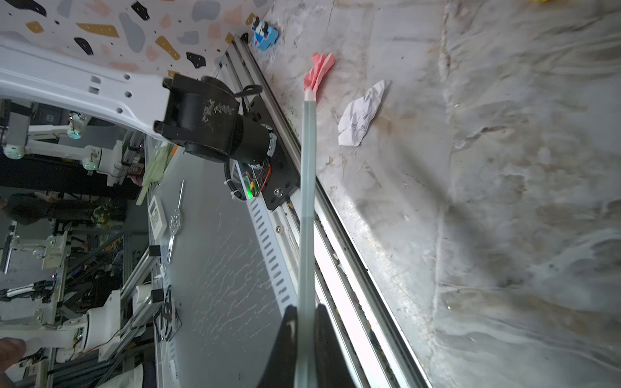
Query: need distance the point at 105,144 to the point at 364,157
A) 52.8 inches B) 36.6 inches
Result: A) 52.8 inches
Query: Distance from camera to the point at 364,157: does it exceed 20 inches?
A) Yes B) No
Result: B) No
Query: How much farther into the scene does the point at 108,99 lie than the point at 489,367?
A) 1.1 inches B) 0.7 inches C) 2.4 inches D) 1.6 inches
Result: C) 2.4 inches
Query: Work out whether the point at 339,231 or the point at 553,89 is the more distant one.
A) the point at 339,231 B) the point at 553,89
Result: A) the point at 339,231
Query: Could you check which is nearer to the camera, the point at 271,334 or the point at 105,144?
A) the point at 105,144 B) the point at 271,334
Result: B) the point at 271,334
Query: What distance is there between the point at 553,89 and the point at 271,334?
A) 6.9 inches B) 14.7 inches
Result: B) 14.7 inches
